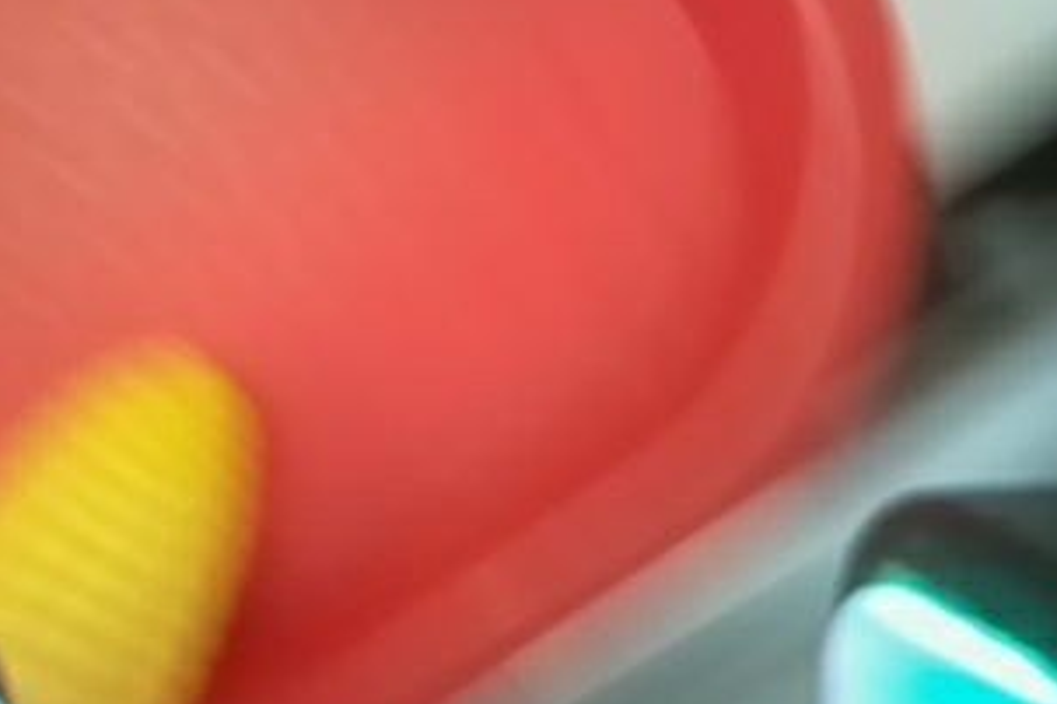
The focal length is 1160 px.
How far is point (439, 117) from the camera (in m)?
0.144
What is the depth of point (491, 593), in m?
0.123
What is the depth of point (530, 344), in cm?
14.1
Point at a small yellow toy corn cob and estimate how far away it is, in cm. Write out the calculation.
Location: (89, 551)
Edge pixels: (1, 446), (216, 647)
Size in the image = sqrt((216 - 1)**2 + (647 - 446)**2) = 294 px
Actual size ~ 3.5 cm
Depth = focal length * actual size / size in the image = 1160 * 3.5 / 294 = 13.8 cm
